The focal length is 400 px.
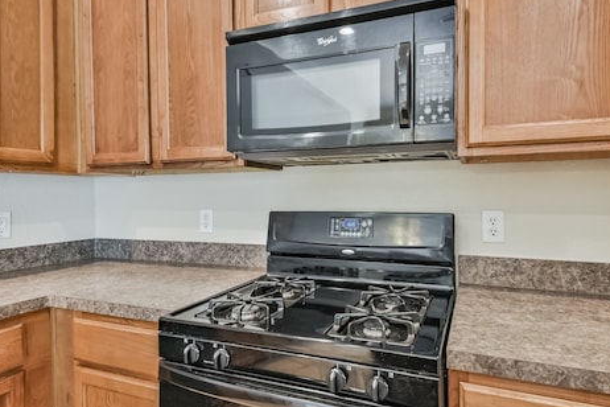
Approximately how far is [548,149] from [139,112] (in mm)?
1511

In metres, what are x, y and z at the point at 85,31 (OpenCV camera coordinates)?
(-0.96, -0.76, 1.81)

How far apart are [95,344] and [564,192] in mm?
1666

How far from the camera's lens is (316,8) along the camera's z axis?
1.34 meters

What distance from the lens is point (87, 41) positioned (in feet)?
5.94

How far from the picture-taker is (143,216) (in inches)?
84.1

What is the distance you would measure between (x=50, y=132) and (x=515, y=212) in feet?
6.19

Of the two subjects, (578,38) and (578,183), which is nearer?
(578,38)

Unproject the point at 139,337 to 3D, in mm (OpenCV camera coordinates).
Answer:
(-516, 419, 1315)

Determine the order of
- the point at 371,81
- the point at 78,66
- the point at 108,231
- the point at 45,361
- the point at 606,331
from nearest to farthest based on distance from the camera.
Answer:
1. the point at 606,331
2. the point at 371,81
3. the point at 45,361
4. the point at 78,66
5. the point at 108,231

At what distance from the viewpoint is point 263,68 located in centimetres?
135

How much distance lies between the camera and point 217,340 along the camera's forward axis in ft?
3.66

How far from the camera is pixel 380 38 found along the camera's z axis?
45.4 inches

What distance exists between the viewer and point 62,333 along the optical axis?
1.48 meters

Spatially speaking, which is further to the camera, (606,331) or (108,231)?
(108,231)

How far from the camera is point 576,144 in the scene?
1009mm

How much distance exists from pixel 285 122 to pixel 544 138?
776 mm

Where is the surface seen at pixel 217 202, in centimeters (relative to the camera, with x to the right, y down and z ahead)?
(-41, -1, 193)

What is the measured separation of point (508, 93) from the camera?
3.49 feet

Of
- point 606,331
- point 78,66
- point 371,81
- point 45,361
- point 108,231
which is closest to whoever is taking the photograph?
point 606,331

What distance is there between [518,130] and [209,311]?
1025mm

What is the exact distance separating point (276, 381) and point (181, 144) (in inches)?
38.9

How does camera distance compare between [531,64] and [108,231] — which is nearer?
[531,64]
